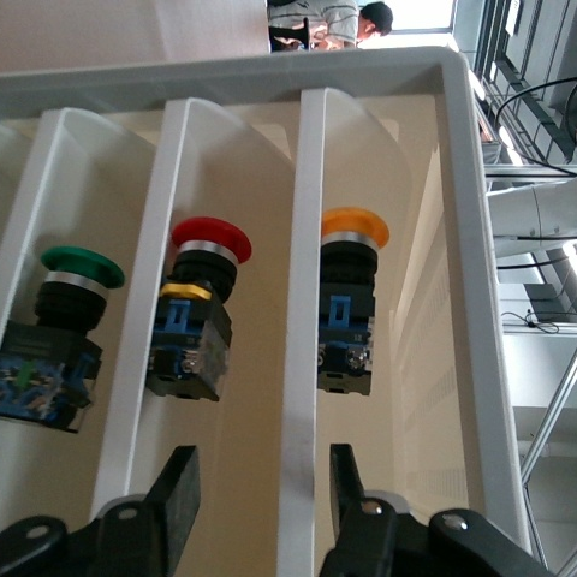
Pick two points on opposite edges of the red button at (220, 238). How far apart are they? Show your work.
Real span ≈ 3.6 cm
Opposite edges: (176, 227), (252, 246)
Span in pixels = √((252 − 176)² + (246 − 227)²) = 78 px
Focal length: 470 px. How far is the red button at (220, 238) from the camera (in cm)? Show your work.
Depth = focal length × real span / span in pixels = 470 × 3.6 / 78 = 21.7 cm
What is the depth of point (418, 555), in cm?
10.4
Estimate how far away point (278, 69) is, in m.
0.221
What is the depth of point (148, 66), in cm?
23.1
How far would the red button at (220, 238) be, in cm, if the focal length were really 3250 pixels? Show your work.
Depth = focal length × real span / span in pixels = 3250 × 3.6 / 78 = 150.0 cm
